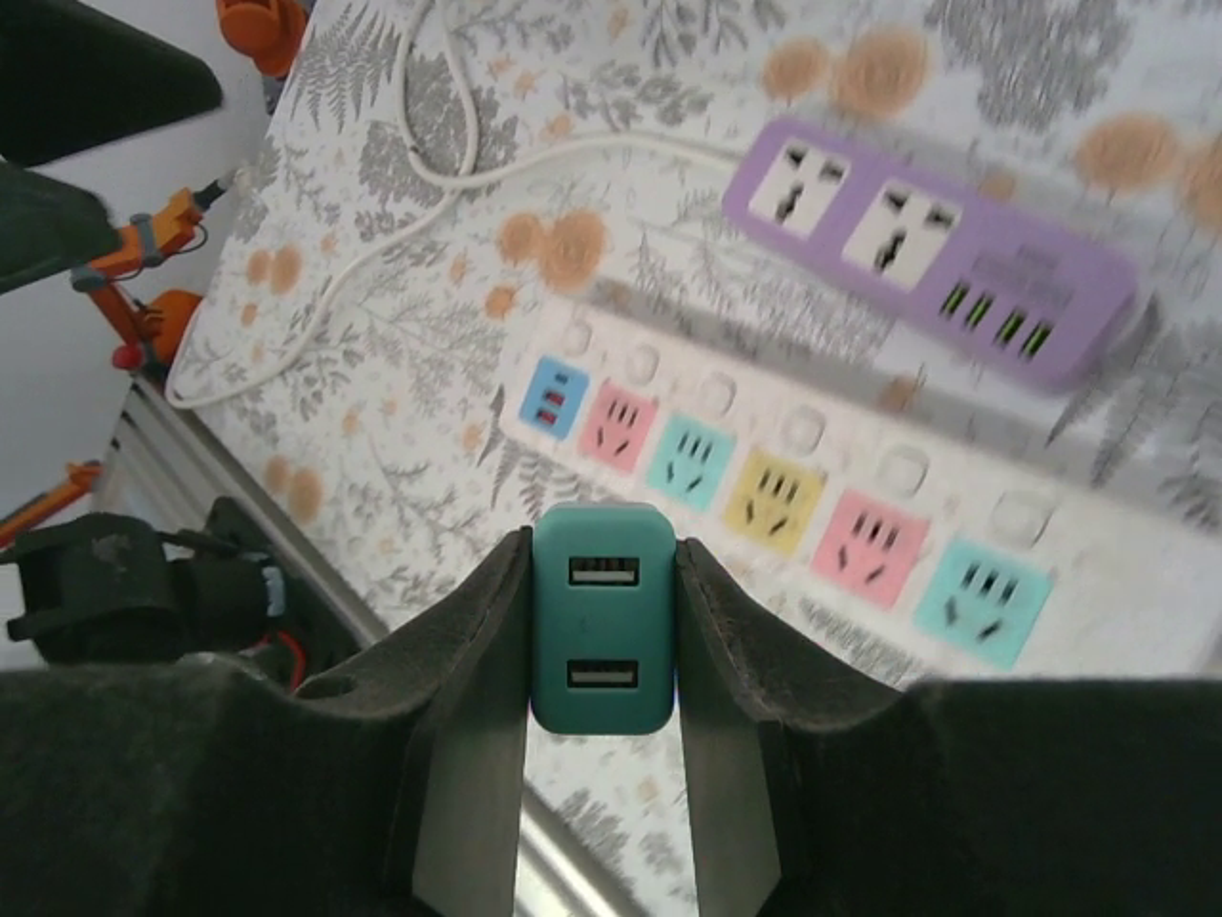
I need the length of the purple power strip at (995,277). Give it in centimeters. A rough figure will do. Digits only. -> 16
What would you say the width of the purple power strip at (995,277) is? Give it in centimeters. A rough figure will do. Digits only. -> 5
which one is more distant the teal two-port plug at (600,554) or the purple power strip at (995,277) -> purple power strip
